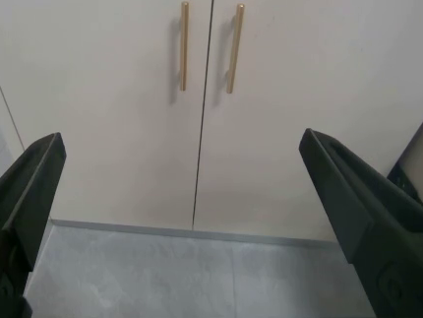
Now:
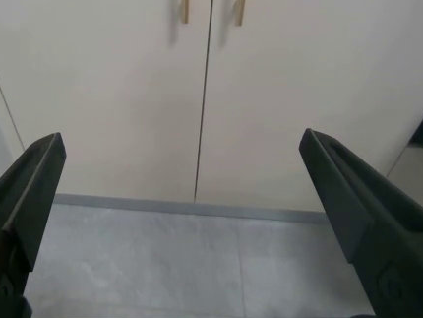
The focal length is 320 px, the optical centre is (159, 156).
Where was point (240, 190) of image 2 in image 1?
[234, 220]
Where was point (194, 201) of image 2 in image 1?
[192, 228]
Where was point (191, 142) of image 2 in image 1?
[189, 180]
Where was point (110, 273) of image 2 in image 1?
[116, 294]
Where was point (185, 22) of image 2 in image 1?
[183, 88]
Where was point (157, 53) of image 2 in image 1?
[159, 110]
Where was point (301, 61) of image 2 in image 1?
[285, 118]
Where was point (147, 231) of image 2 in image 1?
[149, 254]
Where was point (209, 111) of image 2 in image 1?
[204, 156]
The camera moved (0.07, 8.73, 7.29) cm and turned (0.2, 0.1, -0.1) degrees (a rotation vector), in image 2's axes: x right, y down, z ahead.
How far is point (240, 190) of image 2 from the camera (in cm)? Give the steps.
Match in image 1: (234, 220)
Lens distortion: small
Corrected for the turn = (234, 220) rotated by (-0.2, -0.1, 0.1) degrees = (233, 221)
Disparity in y = 221 - 190 = 31 px
Pixels from centre = 221 - 156 = 65 px
Depth = (focal length * move down - pixels from centre * move ahead) / disparity = (320 * 8.73 - 65 * 7.29) / 31 = (2793.6 - 473.85) / 31 = 2319.75 / 31 = 74.8 cm
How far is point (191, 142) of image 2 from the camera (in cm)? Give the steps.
Match in image 1: (189, 180)
Lens distortion: small
Corrected for the turn = (189, 180) rotated by (-0.2, -0.1, 0.1) degrees = (188, 181)
Disparity in y = 181 - 142 = 39 px
Pixels from centre = 181 - 156 = 25 px
Depth = (focal length * move down - pixels from centre * move ahead) / disparity = (320 * 8.73 - 25 * 7.29) / 39 = (2793.6 - 182.25) / 39 = 2611.35 / 39 = 67.0 cm
